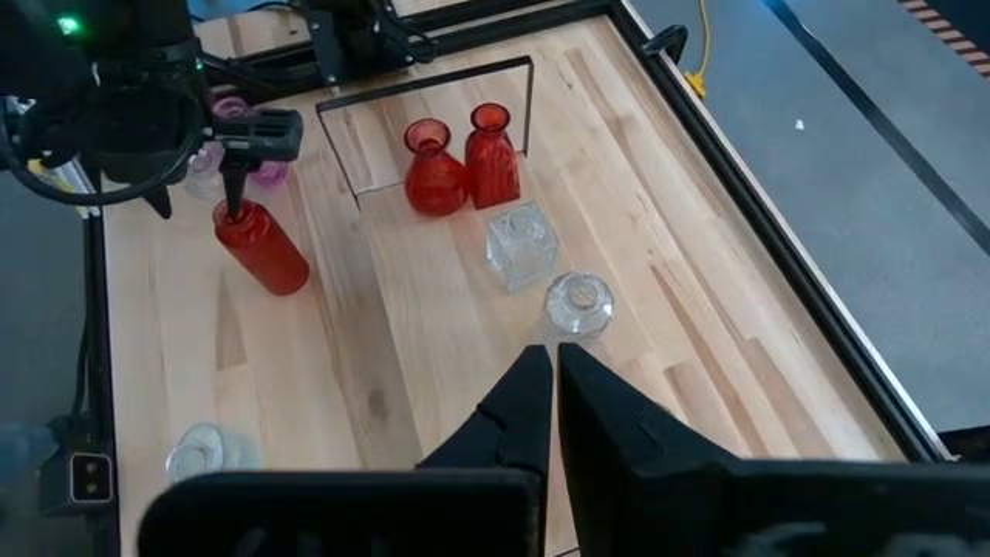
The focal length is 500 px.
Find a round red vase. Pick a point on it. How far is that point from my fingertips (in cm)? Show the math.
Where the fingertips would meet: pixel (553, 364), depth ≈ 10.9 cm
Round red vase: pixel (252, 237), depth ≈ 45.9 cm
Ahead = object depth − fingertip depth = 45.9 − 10.9 = 35.0 cm
Right of the fingertips ≈ -24.1 cm
Down from the fingertips ≈ -5.6 cm
Straight-line distance = √(ahead² + right² + down²) = √(35.0² + (-24.1)² + (-5.6)²) = 42.9 cm
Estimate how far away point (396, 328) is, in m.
0.50
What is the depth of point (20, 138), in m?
0.33
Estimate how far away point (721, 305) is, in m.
0.56
